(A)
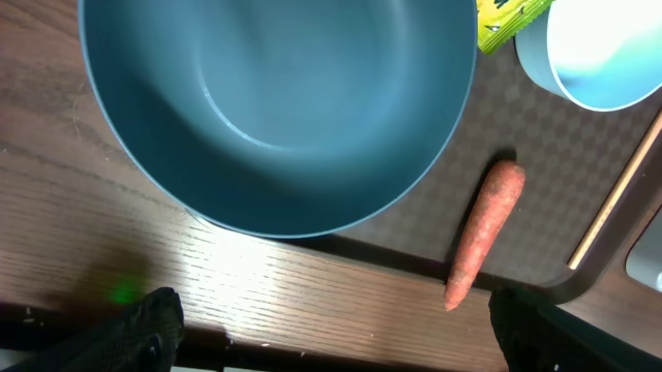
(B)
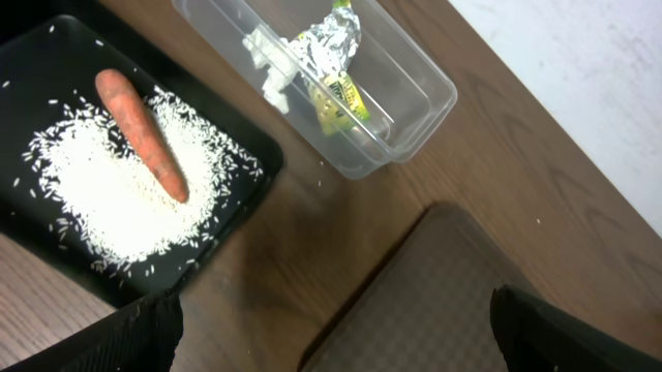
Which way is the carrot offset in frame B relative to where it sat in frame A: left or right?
left
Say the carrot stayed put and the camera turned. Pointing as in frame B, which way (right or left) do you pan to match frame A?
left
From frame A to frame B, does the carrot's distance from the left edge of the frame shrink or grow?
shrink
